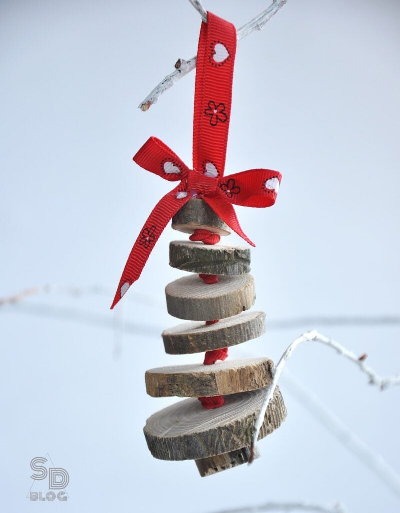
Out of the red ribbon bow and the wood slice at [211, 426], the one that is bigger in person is the red ribbon bow.
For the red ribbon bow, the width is 51 millimetres.
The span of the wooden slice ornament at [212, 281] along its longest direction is 170 millimetres.
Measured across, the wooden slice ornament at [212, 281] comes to 49 millimetres.
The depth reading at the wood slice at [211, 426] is 357 millimetres.
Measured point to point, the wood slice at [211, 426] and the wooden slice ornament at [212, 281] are 56 millimetres apart.
